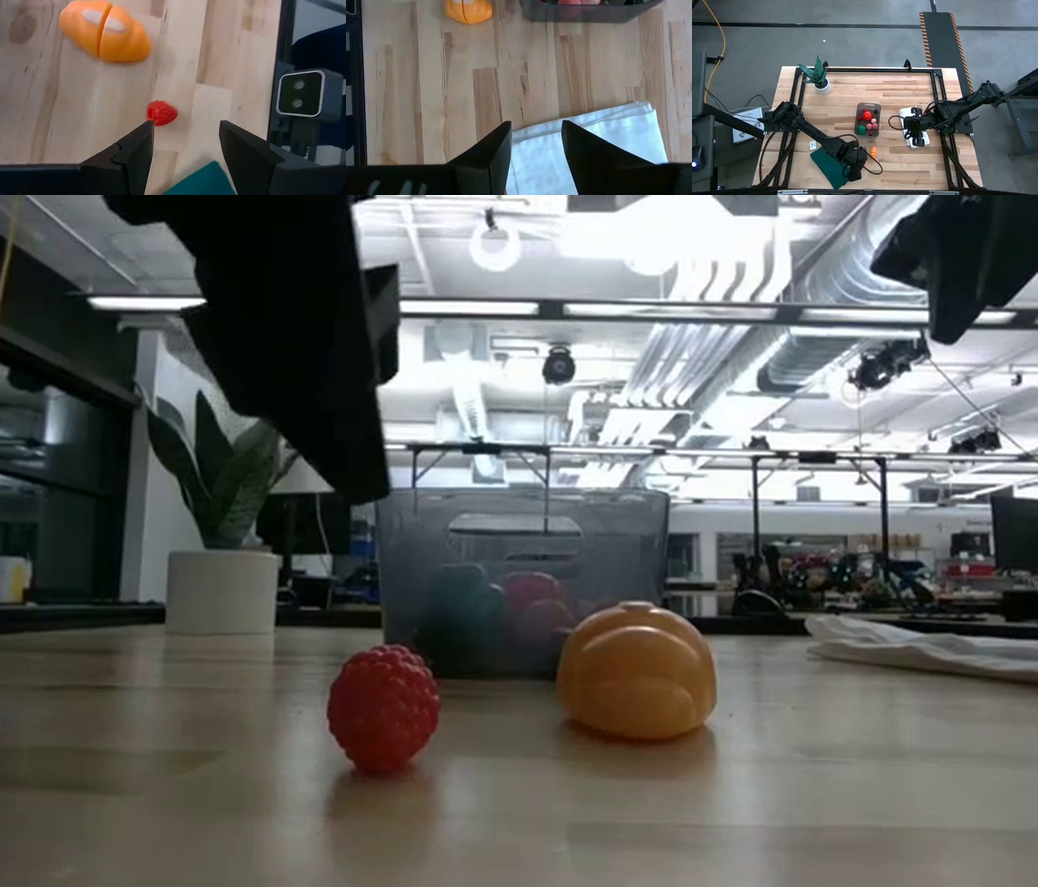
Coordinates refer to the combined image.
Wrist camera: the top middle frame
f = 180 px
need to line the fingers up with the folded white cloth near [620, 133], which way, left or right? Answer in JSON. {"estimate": "right"}
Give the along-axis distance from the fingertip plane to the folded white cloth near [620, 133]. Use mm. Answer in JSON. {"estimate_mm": 125}
